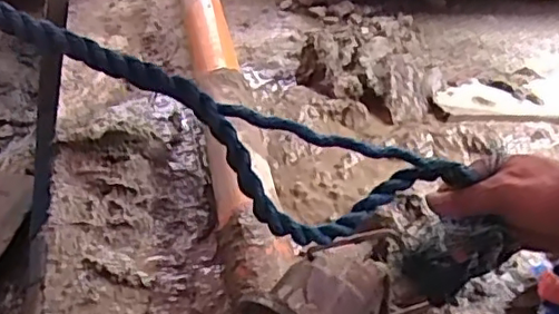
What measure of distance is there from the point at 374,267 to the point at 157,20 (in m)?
0.964

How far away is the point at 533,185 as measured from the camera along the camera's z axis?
52.2cm

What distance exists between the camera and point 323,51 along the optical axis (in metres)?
1.107

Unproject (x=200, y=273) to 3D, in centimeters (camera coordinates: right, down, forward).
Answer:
(-9.9, 14.5, 83.3)

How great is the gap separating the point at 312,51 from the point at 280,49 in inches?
10.07

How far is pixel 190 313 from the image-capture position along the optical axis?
2.592ft

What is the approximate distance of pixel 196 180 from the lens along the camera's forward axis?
0.980 metres

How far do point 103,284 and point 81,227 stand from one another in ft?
0.370

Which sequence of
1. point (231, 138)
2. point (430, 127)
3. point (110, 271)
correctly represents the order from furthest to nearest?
point (430, 127), point (110, 271), point (231, 138)

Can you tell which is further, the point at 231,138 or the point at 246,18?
the point at 246,18

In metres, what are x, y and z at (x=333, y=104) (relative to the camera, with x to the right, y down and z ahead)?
(0.085, -0.086, 1.088)

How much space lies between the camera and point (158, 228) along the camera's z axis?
897 millimetres

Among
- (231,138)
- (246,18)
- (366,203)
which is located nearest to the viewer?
(231,138)

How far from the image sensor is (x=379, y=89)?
109.3cm

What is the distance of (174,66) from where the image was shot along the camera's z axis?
1.265m

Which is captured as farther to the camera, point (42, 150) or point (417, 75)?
point (42, 150)

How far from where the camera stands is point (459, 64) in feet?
4.547

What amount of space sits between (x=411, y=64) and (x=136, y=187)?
49.8cm

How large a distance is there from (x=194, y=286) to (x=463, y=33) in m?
0.954

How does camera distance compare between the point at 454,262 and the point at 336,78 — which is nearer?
the point at 454,262

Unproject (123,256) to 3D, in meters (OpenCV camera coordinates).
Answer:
(-0.204, 0.129, 0.852)

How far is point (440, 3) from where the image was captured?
1.601 m

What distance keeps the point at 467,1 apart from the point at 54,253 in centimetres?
115.2
